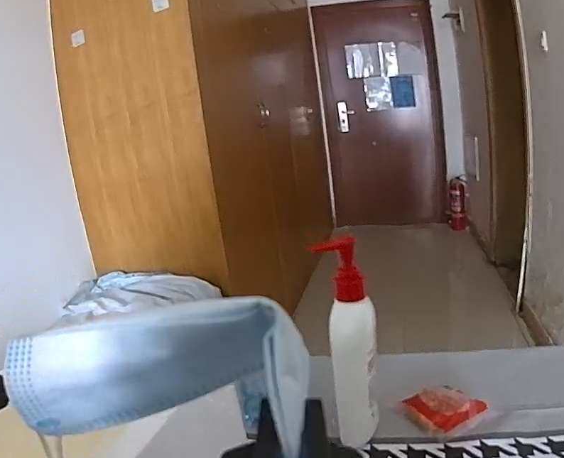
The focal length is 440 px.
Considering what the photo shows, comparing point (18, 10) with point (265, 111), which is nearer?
point (18, 10)

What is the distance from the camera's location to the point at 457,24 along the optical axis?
307.8 centimetres

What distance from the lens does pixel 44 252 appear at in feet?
4.541

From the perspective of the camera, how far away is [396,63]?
349.0 centimetres

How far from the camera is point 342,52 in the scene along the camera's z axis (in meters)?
3.572

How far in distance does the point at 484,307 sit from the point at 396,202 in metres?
1.792

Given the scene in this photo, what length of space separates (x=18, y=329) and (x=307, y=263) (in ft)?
6.177

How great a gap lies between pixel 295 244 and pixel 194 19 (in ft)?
4.882

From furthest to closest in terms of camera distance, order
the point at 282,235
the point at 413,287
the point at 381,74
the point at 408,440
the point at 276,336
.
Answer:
1. the point at 381,74
2. the point at 413,287
3. the point at 282,235
4. the point at 408,440
5. the point at 276,336

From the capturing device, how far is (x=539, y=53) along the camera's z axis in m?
1.478

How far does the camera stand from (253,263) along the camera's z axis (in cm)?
179.1

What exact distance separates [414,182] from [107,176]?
112.29 inches

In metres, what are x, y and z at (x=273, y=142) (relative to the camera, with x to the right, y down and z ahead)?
(-0.042, -0.449, 2.221)

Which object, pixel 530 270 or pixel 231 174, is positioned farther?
pixel 530 270

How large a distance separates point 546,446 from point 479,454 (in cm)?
7.1

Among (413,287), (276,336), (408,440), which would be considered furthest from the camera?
(413,287)

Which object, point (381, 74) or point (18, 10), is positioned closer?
point (18, 10)

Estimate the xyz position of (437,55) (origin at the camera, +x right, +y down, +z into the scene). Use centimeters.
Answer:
(130.3, -153.4, 338.1)

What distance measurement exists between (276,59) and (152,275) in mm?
1478

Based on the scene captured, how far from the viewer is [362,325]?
0.352 m

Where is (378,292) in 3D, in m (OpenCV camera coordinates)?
(0.571, 0.369, 2.500)

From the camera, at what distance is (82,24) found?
1.377 metres

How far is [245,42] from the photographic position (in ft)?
6.040
